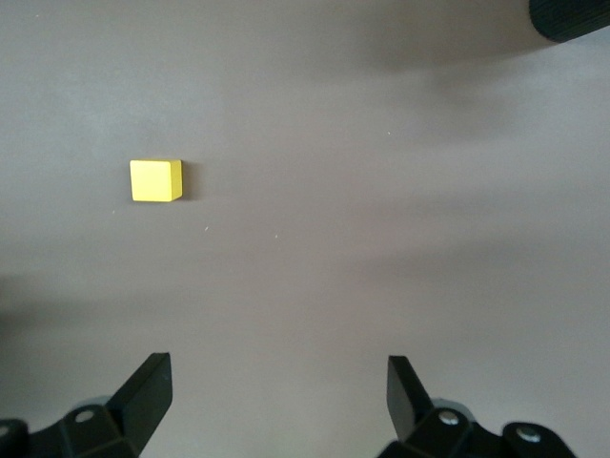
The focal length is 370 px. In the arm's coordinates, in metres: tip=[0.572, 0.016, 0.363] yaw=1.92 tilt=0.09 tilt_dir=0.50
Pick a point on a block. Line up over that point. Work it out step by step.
Block: pixel (154, 180)
Where the gripper would land: (293, 220)
Error right in the picture ≈ -0.171 m
Error up in the picture ≈ 0.063 m
Picture right, in the arm's axes = (cos(yaw), sin(yaw)) = (cos(1.92), sin(1.92)) = (-0.342, 0.940)
Picture up, in the arm's axes = (-sin(yaw), cos(yaw)) = (-0.940, -0.342)
Move = error right · picture right + error up · picture up = -0.171 · (-0.342, 0.940) + 0.063 · (-0.940, -0.342) = (-0.001, -0.182) m
Target = tip + move = (0.572, 0.016) + (-0.001, -0.182) = (0.571, -0.166) m
Distance to move = √((-0.001)² + (-0.182)²) = 0.182 m
Lined up already (within 0.02 m)? 0.182 ≥ 0.02, so no
